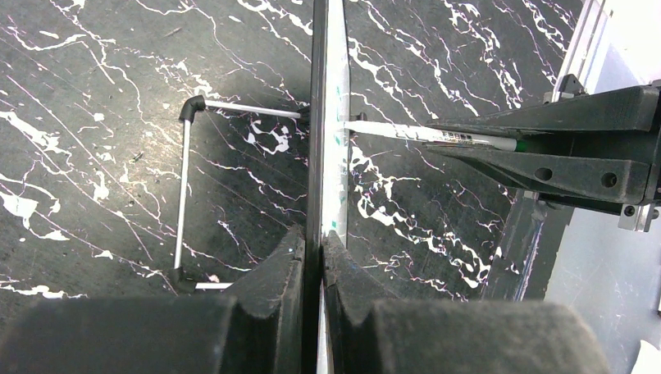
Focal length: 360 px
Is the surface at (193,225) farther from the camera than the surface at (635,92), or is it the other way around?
surface at (193,225)

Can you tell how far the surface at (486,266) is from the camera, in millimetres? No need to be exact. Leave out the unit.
456

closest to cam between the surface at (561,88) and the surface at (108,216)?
surface at (108,216)

